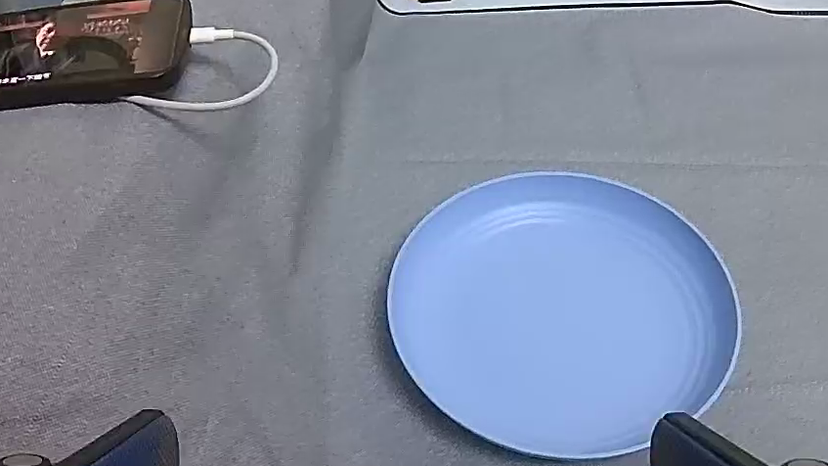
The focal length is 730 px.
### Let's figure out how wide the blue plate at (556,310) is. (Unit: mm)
200

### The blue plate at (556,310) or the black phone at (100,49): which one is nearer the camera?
black phone

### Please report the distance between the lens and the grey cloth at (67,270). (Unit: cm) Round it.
27

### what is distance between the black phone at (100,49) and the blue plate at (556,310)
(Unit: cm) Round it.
29

